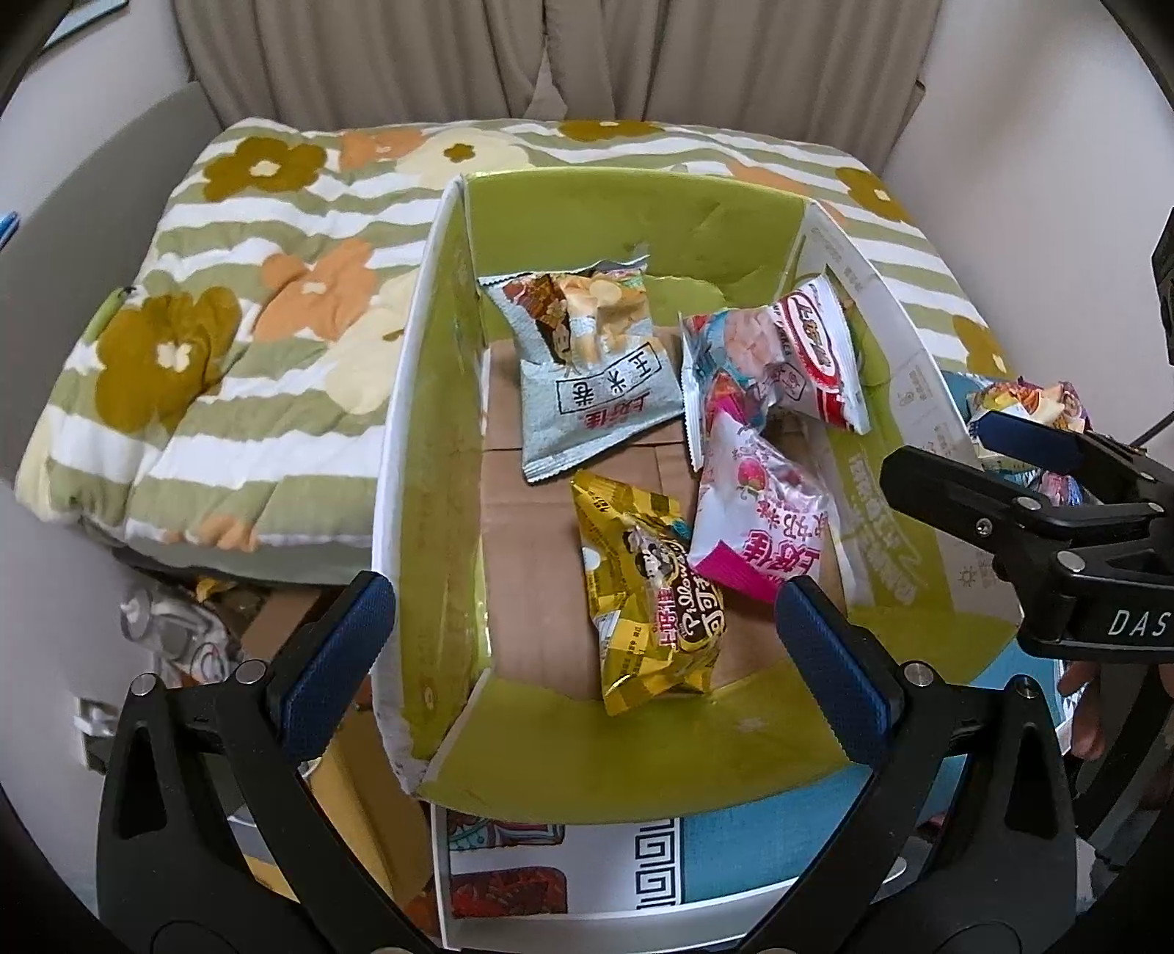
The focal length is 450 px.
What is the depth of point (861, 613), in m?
0.234
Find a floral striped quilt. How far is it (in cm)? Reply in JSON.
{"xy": [221, 368], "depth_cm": 52.5}
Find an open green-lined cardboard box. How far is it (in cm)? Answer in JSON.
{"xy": [434, 412], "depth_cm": 18.6}
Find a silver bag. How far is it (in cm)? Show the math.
Position in the image: (595, 368)
Endpoints: (564, 271), (606, 451)
Size in the image = √((606 - 564)² + (451 - 271)²) = 185 px
Actual size ≈ 11.0 cm
Depth = focal length · actual size / size in the image = 450 · 11.0 / 185 = 26.8 cm
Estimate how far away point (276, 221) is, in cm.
62.6
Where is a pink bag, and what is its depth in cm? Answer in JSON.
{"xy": [756, 529], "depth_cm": 21.5}
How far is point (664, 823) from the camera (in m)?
0.193
